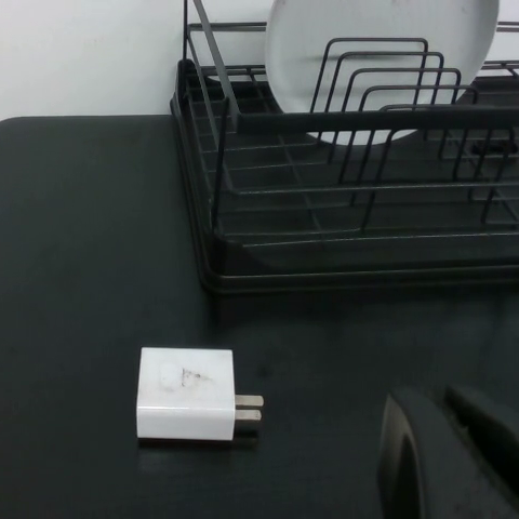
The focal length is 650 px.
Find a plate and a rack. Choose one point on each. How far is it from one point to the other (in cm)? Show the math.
Plate: at (457, 27), depth ≈ 57.3 cm
Rack: at (294, 211), depth ≈ 53.0 cm
Offset in the image plane ≈ 22.1 cm
Depth offset = 57.3 - 53.0 = 4.3 cm
Straight-line distance = √(offset in the image plane² + depth offset²) = √(22.1² + 4.3²) = 22.5 cm
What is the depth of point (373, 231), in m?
0.505
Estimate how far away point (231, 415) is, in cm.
35.6
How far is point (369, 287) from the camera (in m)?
0.476
